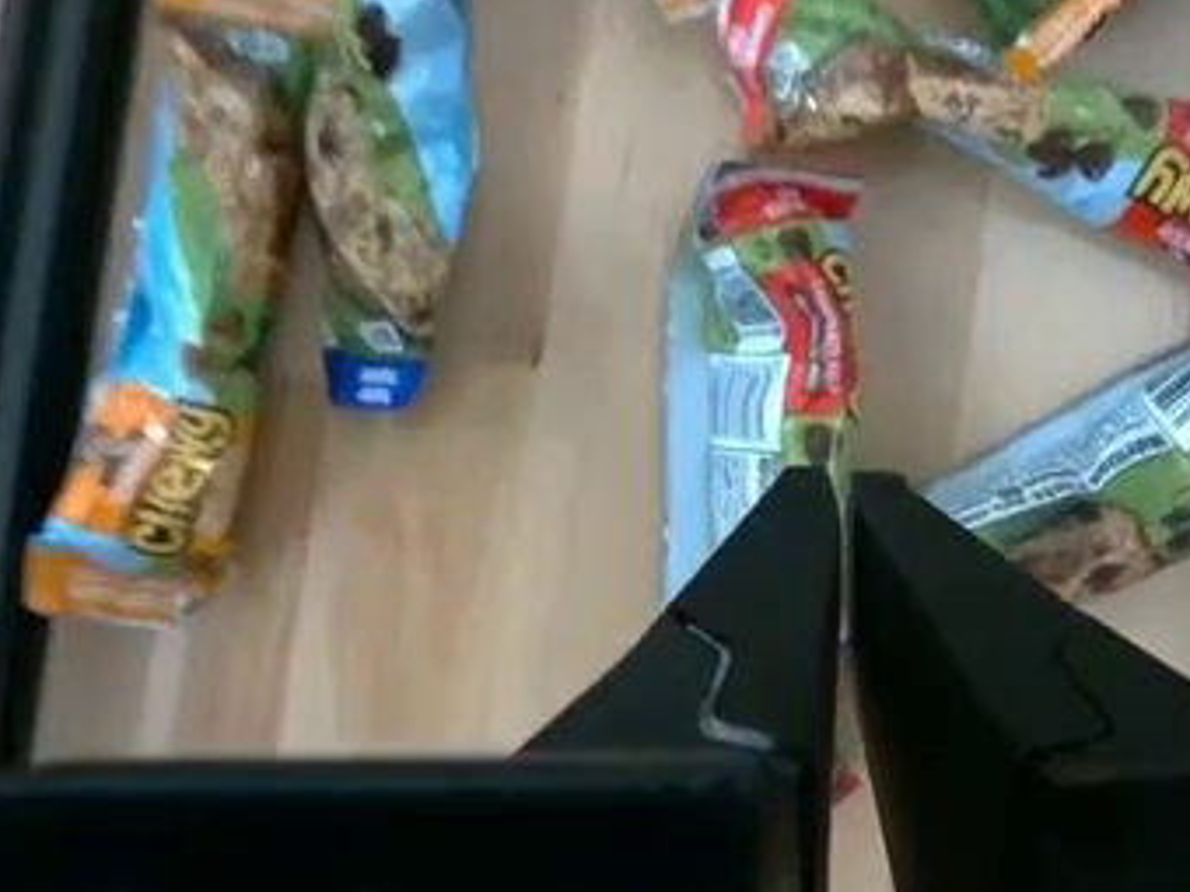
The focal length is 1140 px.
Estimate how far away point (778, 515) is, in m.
0.093
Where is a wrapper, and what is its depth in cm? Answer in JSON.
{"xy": [393, 96], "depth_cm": 21.8}
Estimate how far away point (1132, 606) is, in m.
0.233
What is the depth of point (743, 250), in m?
0.212
